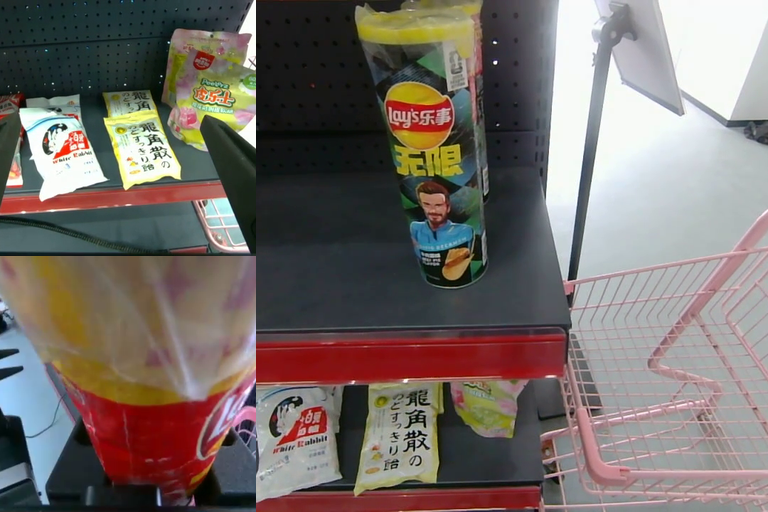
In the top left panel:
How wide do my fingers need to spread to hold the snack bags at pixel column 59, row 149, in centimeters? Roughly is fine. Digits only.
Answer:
11
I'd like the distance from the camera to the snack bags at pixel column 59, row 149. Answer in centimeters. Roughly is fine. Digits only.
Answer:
46
